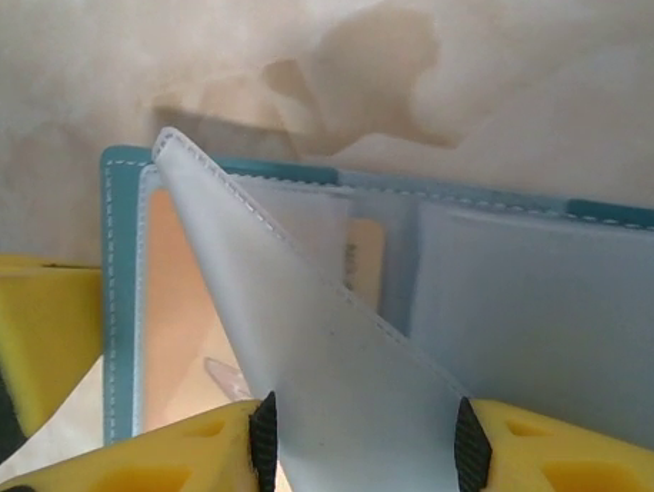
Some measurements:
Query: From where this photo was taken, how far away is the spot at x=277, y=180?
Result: 11.7 cm
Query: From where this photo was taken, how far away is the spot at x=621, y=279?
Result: 8.4 cm
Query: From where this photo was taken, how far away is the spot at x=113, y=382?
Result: 14.0 cm
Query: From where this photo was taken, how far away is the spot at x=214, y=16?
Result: 12.6 cm
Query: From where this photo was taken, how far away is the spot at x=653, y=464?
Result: 6.7 cm
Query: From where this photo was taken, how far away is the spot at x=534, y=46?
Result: 8.9 cm
